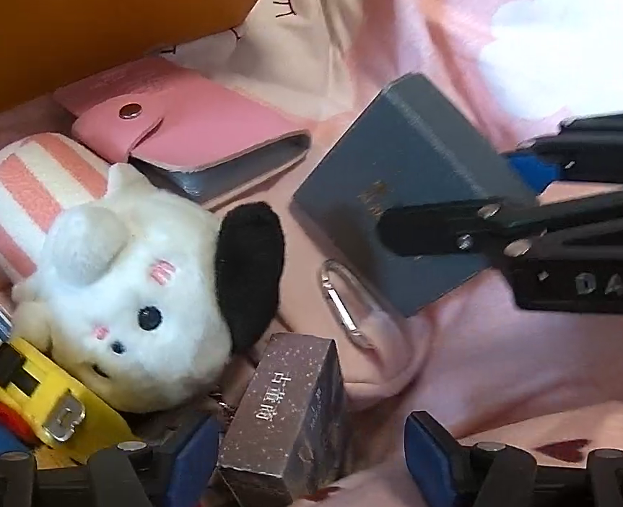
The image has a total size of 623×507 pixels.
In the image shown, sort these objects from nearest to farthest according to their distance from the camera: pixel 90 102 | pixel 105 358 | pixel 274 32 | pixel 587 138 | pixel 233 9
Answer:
pixel 105 358
pixel 587 138
pixel 90 102
pixel 233 9
pixel 274 32

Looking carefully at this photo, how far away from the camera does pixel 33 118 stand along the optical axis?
21.3 cm

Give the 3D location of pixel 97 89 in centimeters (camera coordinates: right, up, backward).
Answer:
(-9.8, 7.7, -22.7)

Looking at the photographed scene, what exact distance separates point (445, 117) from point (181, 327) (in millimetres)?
113

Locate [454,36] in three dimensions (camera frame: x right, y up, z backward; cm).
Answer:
(8.5, 13.2, -29.9)

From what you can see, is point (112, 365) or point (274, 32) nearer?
point (112, 365)

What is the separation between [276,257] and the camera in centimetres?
17.8

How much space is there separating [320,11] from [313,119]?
0.081 metres

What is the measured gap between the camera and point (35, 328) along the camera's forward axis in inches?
6.03

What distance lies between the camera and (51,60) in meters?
0.200

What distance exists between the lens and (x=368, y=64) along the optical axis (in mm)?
314

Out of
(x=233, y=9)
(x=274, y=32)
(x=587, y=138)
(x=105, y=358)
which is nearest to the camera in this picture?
(x=105, y=358)

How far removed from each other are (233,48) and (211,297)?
18.7cm

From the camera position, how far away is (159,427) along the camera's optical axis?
0.170 m

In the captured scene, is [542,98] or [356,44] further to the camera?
[356,44]

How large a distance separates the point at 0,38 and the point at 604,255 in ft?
0.682

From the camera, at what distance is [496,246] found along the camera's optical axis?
15.8 centimetres

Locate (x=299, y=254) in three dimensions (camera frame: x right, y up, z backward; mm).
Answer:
(-5, 0, -230)

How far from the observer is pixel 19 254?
159mm

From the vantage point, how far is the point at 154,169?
19.6cm

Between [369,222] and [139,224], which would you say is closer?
[139,224]

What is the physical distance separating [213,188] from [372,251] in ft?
0.223

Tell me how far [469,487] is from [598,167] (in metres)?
0.148
